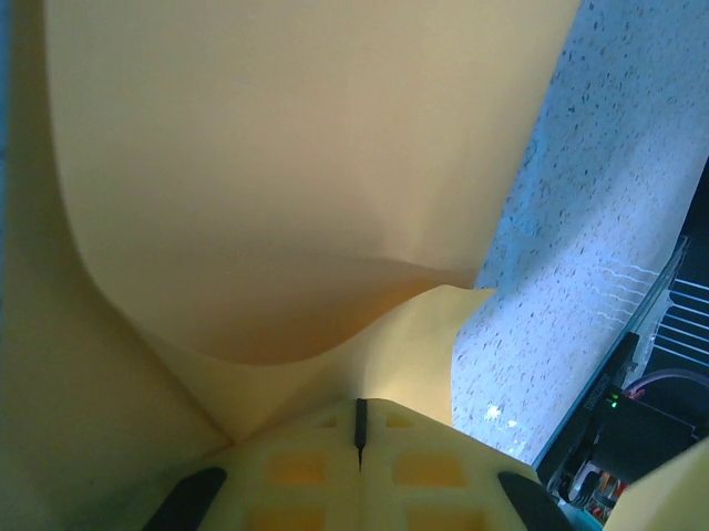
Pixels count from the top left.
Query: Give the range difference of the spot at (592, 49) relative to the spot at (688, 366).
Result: Approximately -448mm
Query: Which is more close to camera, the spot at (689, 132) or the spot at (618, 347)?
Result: The spot at (689, 132)
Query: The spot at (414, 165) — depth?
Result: Approximately 83mm
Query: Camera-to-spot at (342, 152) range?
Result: Approximately 69mm
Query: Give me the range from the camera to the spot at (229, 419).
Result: Approximately 69mm
